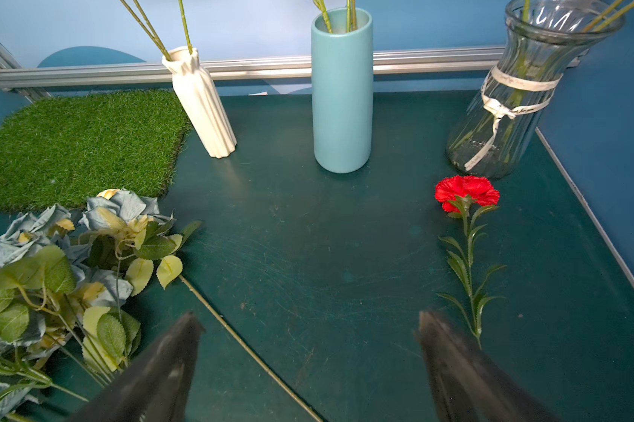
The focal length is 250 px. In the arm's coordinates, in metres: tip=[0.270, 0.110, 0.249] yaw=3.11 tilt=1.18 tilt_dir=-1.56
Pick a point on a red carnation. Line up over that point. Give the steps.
Red carnation: at (468, 191)
Where the gripper would land: (328, 388)
Error right in the image ≈ 0.203 m
Error up in the image ≈ 0.198 m
Image right, in the arm's axes = (cos(yaw), sin(yaw)) = (cos(3.11), sin(3.11)) = (-1.000, 0.032)
Image up, in the arm's axes = (-sin(yaw), cos(yaw)) = (-0.032, -1.000)
Move = error right × image right + error up × image up = 0.203 × (-1.000, 0.032) + 0.198 × (-0.032, -1.000) = (-0.209, -0.192) m
New position = tip + move = (0.270, 0.110) + (-0.209, -0.192) = (0.061, -0.082) m
Length of the move = √((-0.209)² + (-0.192)²) = 0.284 m
Already lined up (within 0.02 m)? 0.284 ≥ 0.02, so no
